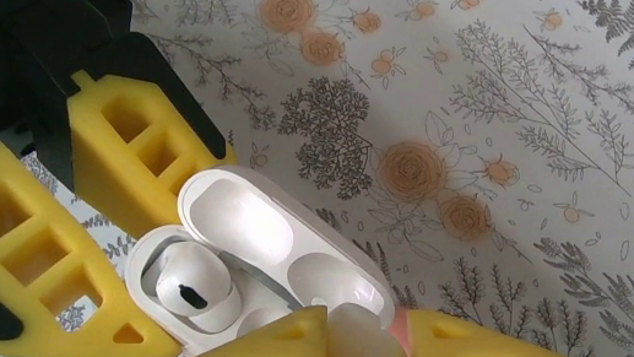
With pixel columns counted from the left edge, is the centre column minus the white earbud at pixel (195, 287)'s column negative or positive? positive
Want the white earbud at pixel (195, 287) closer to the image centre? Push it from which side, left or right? left
